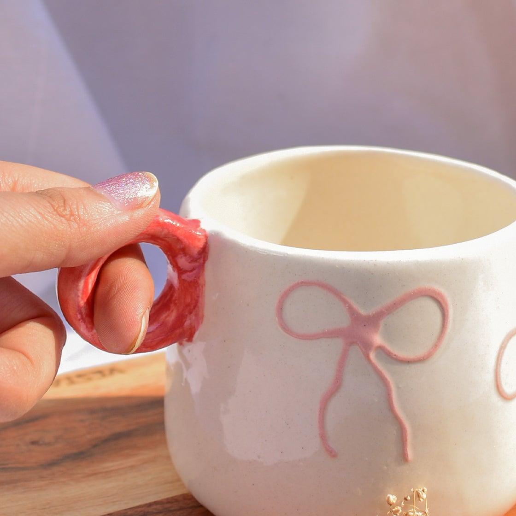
> How far back from the lens is the mug interior located at column 357, row 198? Measure in centimeters. Roughly is fine.
The depth of the mug interior located at column 357, row 198 is 38 cm.
> ok so the surface at column 433, row 214 and the mug rim located at column 363, row 254, which one is further away from the camera in this shot
Given the surface at column 433, row 214 and the mug rim located at column 363, row 254, the farther one from the lens is the surface at column 433, row 214.
> what depth is the red mug handle located at column 172, row 297 at
Measure in centimeters. Roughly is fine.
The distance from the camera to the red mug handle located at column 172, row 297 is 32 cm.
